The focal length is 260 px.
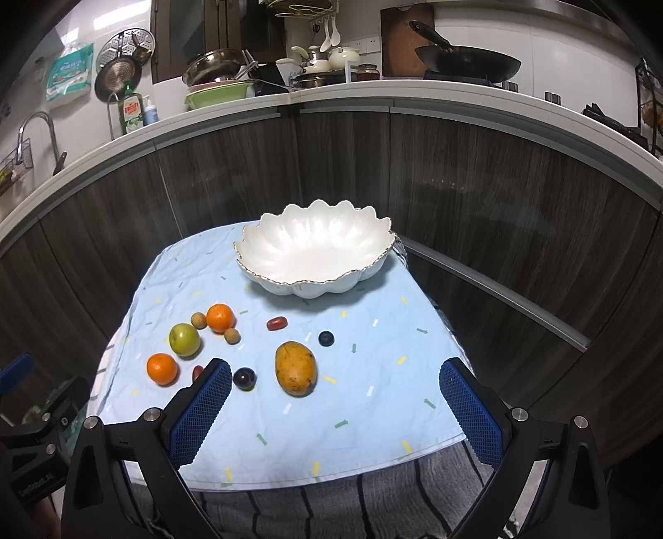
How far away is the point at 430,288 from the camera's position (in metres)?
0.64

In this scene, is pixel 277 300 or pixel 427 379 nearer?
pixel 427 379

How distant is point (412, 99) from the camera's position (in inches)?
16.06

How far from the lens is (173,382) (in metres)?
0.28

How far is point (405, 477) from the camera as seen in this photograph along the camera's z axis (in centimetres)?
20.0

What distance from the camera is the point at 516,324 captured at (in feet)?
1.54

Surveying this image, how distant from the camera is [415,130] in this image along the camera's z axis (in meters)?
0.45

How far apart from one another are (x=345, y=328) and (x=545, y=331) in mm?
449

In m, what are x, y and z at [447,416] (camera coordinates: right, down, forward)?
(0.125, 0.147, 0.238)

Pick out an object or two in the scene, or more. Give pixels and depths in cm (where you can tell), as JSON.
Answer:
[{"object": "light blue cloth", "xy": [373, 397], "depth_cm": 26.7}, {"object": "striped grey cloth", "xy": [373, 506]}, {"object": "white scalloped bowl", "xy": [315, 253], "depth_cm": 50.5}, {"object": "mango", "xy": [295, 368], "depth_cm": 27.1}, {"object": "dark plum", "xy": [243, 377], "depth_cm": 27.7}, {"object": "green apple", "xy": [184, 340], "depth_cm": 30.3}]

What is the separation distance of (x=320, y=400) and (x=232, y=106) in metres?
0.73

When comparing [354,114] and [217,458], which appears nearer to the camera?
[217,458]

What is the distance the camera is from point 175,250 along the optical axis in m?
0.56

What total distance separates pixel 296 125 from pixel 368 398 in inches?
31.57

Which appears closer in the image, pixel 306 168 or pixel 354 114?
pixel 354 114

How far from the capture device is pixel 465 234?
0.49m

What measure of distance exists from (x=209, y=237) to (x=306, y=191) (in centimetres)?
39.8

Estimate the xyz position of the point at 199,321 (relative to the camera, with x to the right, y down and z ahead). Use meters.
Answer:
(-0.213, 0.058, 0.358)
